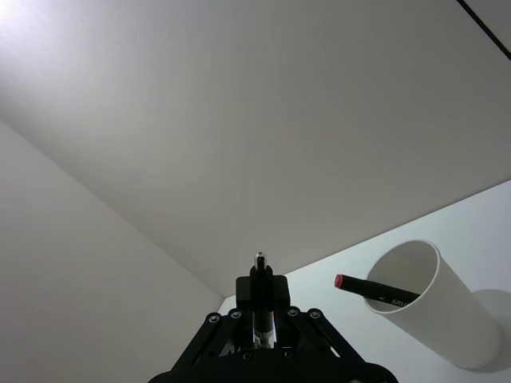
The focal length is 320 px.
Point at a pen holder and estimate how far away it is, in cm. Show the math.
Location: (447, 320)
Edges: (406, 333), (465, 285)
Span in the image = sqrt((465 - 406)^2 + (333 - 285)^2) = 76 px
True span ≈ 7.2 cm
Depth = focal length * true span / span in the image = 320 * 7.2 / 76 = 30.3 cm
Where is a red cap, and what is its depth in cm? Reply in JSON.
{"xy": [339, 281], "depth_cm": 32.1}
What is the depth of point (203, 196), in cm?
75.8
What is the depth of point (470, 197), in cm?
46.9
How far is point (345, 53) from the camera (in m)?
0.419
